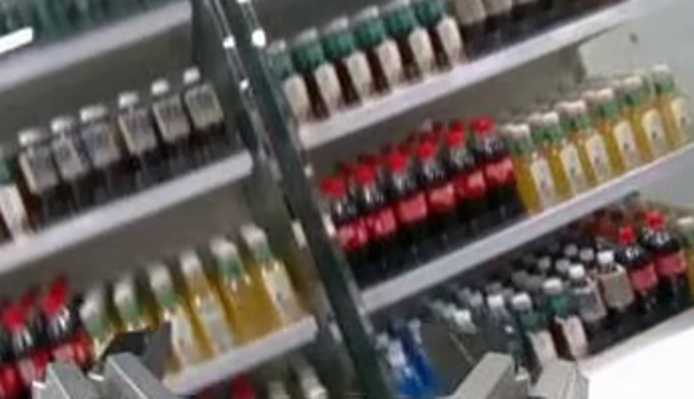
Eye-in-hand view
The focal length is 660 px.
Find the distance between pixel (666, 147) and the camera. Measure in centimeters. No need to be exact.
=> 157 centimeters
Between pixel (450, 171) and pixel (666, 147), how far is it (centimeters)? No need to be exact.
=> 51 centimeters
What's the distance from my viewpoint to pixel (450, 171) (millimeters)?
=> 1454 millimeters
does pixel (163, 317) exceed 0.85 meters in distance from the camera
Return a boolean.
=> true
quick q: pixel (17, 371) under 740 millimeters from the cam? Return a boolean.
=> false
